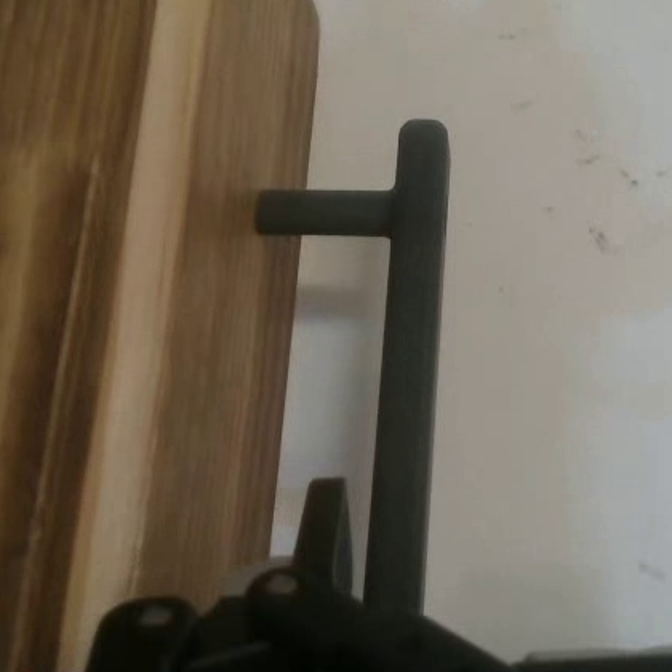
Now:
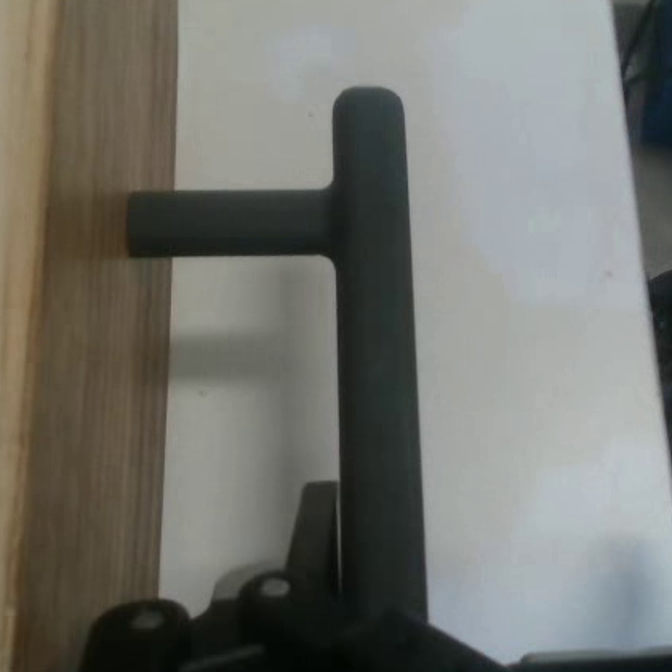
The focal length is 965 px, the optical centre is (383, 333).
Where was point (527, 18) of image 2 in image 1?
out of view
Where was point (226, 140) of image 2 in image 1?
out of view
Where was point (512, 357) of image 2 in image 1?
out of view
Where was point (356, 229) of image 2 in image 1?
moved
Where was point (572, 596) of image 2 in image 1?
out of view
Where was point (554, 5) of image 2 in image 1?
out of view
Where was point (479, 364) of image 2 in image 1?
out of view
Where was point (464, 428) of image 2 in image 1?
out of view
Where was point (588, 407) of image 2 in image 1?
out of view
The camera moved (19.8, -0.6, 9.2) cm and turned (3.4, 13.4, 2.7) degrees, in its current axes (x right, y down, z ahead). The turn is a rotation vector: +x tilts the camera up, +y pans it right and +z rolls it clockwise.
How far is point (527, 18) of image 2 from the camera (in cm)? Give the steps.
Match in image 1: out of view, so can't triangulate
Depth by eye: about 29.5 cm
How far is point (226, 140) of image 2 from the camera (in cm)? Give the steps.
Match in image 1: out of view, so can't triangulate
Depth by eye: about 27.4 cm
